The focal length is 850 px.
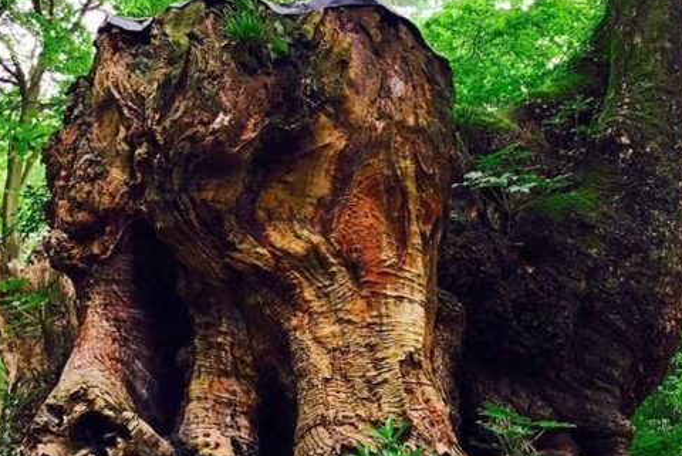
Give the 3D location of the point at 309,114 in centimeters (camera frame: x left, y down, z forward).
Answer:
(13, -46, 344)

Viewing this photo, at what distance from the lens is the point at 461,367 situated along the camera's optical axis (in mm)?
4287

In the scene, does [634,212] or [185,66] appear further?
[634,212]

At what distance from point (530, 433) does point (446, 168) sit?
1.28 meters

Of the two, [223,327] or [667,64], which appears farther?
[667,64]

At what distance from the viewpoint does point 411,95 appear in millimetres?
3589

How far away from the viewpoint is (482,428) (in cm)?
402

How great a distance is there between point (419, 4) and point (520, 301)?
1255cm

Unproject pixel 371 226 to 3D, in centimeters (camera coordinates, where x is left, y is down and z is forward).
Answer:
(-13, -1, 352)

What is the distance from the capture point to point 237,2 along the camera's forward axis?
3.51 m

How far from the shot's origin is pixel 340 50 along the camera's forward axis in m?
3.50

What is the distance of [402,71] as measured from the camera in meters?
3.60

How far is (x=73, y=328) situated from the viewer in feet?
16.3

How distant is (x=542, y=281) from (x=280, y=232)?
4.92 feet

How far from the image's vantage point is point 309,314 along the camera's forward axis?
3.50 metres

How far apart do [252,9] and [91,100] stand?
1.02 meters

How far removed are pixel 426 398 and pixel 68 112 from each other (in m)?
2.27

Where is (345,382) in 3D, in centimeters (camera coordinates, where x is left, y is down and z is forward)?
(-2, 61, 334)

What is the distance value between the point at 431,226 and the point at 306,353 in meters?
0.76

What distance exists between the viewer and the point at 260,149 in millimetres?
3451
